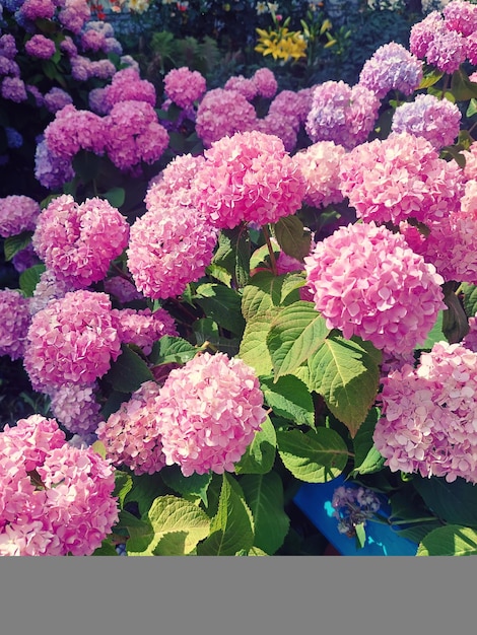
> Is pixel (431, 168) in excess of 22 inches from the lens? True or false?
True
> From where this photo was taken, how far away is the green leaf at (346, 377)? Reply in plain English.
Close to 42.4 inches.
> Let me know the depth of pixel (188, 543). Reply in plain English.
The depth is 43.2 inches.
> What is the depth value of pixel (197, 440)? Reply in plain English.
40.7 inches from the camera.
> Please report the distance between the lens and pixel (435, 445). Reply in plain English.
It's about 42.1 inches away.
